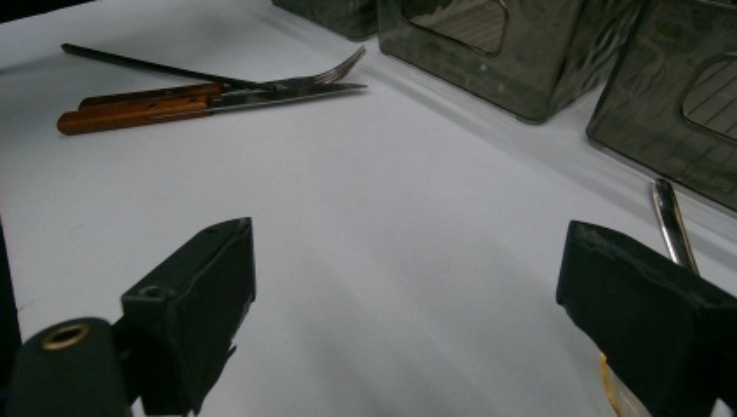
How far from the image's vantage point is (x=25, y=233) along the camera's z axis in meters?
0.19

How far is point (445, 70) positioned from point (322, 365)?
0.20 metres

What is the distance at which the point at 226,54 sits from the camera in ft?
1.05

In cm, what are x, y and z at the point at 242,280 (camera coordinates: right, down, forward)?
(-2.7, 1.6, 8.2)

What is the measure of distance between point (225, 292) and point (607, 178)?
0.634 feet

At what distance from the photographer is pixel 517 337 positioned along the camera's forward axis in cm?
13.9

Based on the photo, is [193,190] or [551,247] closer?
[551,247]

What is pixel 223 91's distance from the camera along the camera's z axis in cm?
26.3

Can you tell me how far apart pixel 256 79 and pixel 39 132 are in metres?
0.15

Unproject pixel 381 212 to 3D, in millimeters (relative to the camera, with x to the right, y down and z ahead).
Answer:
(6, 2, 186)

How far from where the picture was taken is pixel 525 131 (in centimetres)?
22.1

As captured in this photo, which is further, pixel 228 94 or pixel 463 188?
pixel 228 94

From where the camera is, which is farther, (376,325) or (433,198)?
(433,198)

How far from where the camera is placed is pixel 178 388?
0.06 meters

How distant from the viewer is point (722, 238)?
163 millimetres

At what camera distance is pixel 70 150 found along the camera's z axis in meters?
0.24

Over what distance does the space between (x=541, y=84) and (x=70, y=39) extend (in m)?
0.43

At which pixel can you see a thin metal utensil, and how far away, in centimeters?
(670, 223), 17.0 centimeters
